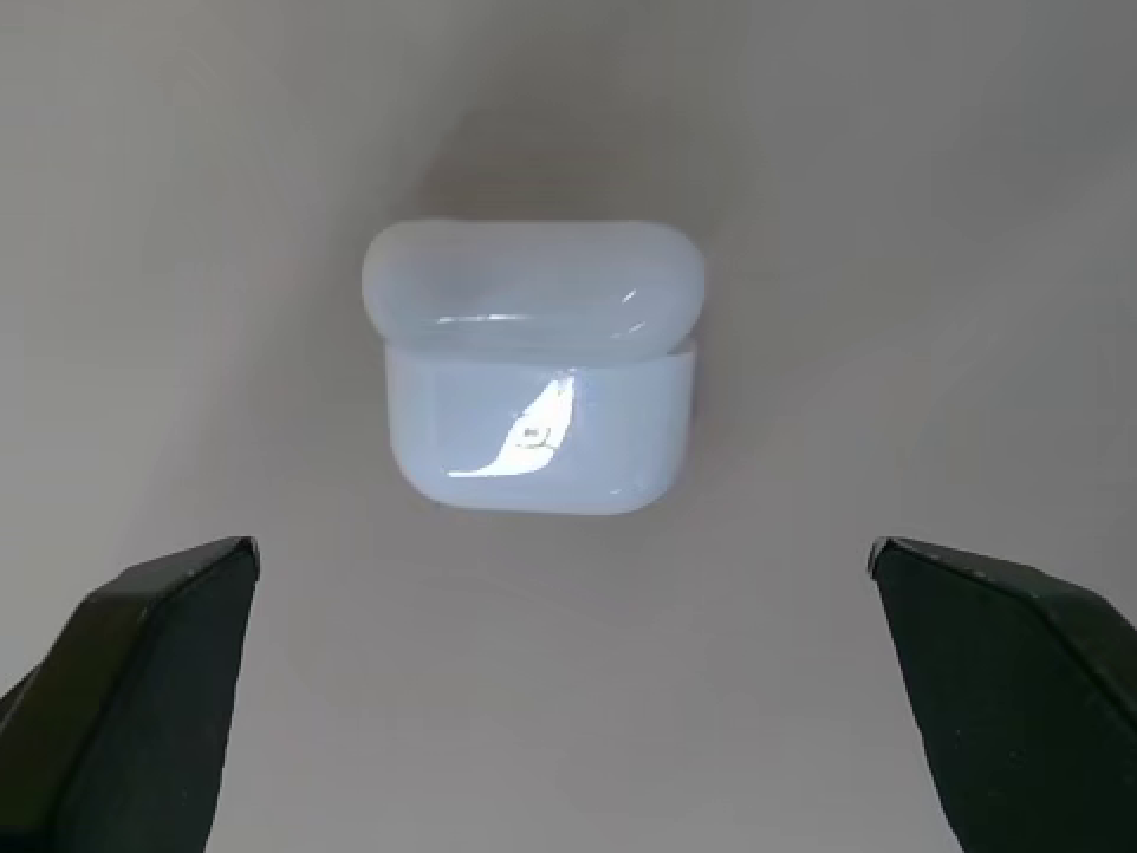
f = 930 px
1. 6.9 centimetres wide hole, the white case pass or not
Yes.
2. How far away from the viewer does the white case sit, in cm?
13.4
